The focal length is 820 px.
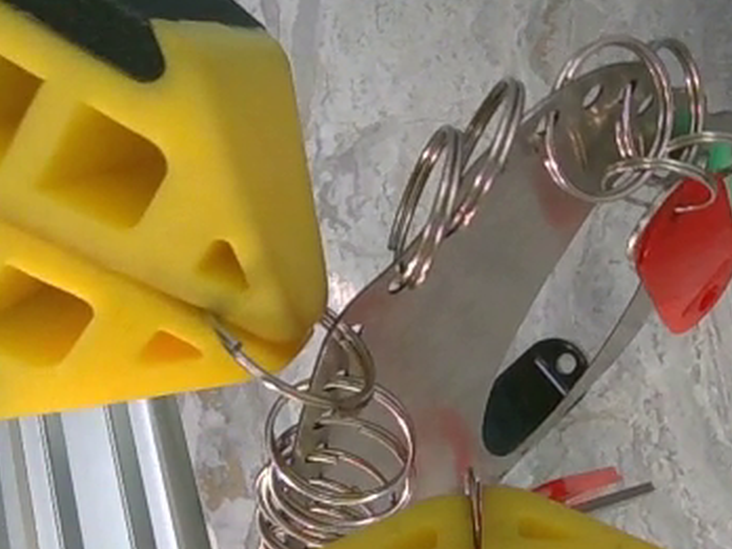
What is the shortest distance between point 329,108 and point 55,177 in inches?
8.82

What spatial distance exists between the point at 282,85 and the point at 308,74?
216mm

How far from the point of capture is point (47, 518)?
0.322 meters

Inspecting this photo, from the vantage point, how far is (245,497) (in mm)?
286

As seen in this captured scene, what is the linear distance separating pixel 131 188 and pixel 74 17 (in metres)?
0.020

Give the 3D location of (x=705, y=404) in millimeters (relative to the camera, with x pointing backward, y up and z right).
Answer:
(-227, -37, 97)

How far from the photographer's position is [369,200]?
0.288 metres

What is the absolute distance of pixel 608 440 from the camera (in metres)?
0.237

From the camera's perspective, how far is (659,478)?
229mm

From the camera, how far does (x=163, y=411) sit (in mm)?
310

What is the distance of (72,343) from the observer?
0.315ft

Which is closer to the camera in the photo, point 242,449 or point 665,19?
point 665,19

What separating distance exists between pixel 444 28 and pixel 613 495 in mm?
167

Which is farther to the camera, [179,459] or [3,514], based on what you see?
[3,514]

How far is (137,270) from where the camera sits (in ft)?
0.296

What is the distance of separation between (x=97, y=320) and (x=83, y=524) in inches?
9.78

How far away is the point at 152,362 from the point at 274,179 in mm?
25

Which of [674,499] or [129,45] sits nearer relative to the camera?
[129,45]

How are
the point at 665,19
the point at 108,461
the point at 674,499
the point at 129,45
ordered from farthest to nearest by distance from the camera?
the point at 108,461, the point at 665,19, the point at 674,499, the point at 129,45

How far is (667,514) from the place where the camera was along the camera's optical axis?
0.742ft

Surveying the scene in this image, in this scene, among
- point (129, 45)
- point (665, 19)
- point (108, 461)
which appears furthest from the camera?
point (108, 461)

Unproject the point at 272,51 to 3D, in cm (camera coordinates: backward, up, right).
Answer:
(-10.1, 2.7, -1.1)

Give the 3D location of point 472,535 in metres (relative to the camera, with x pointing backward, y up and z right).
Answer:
(-0.080, -0.025, 0.010)
